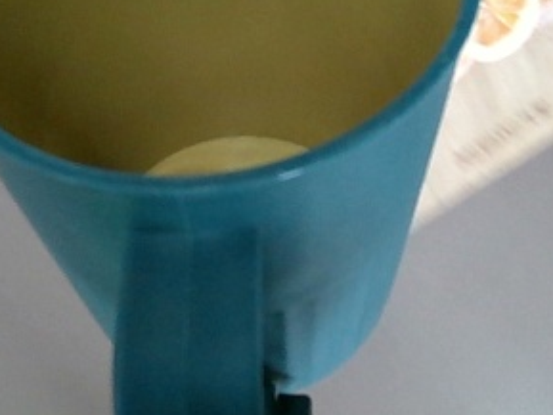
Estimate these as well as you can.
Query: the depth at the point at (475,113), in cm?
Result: 46.7
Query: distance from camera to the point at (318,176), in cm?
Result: 9.5
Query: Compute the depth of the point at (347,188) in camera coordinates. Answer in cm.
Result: 10.1
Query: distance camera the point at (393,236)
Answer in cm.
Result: 12.7
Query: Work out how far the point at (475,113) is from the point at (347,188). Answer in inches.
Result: 15.3
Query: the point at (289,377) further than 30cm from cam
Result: nope
